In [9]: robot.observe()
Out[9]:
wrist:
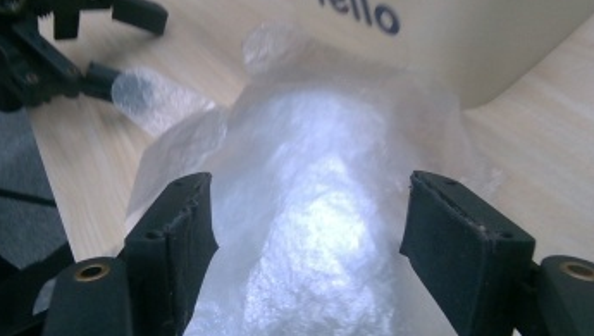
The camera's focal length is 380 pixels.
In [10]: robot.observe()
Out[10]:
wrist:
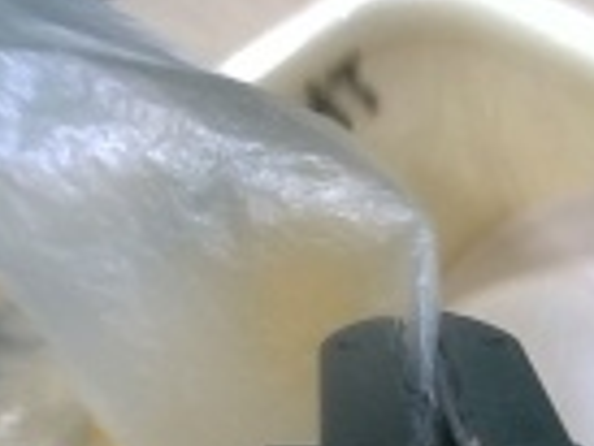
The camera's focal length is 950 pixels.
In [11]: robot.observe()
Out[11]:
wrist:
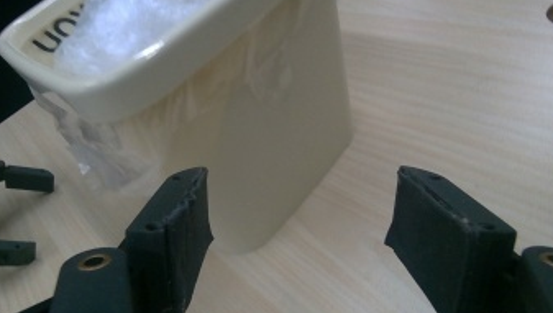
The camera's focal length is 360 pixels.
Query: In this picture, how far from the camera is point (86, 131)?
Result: Approx. 17.2 cm.
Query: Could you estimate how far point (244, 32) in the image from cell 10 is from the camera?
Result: Approx. 46.6 cm.
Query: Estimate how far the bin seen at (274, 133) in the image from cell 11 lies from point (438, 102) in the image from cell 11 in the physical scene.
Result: Approx. 14.5 cm.
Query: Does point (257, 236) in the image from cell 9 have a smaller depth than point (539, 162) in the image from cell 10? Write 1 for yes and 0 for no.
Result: 1
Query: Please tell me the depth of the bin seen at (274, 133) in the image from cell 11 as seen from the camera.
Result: Approx. 19.9 cm.
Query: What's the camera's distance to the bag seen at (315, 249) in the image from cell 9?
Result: Approx. 13.9 cm.
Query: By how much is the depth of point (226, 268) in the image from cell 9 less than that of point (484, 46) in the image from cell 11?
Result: 14.8 cm.
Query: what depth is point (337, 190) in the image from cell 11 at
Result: Approx. 24.5 cm.
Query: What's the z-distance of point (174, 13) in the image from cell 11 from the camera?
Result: Approx. 18.7 cm.
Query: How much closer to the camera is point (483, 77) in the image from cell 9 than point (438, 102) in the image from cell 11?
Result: 9.7 cm.
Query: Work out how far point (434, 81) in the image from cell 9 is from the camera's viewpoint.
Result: Approx. 17.8 cm.
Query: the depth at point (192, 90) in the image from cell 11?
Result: Approx. 14.7 cm.
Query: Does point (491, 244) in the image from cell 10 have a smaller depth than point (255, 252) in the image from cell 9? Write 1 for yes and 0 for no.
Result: 0
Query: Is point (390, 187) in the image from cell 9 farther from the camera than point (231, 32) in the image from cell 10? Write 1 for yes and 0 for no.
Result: 0
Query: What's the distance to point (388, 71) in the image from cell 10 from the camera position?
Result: Approx. 20.8 cm.
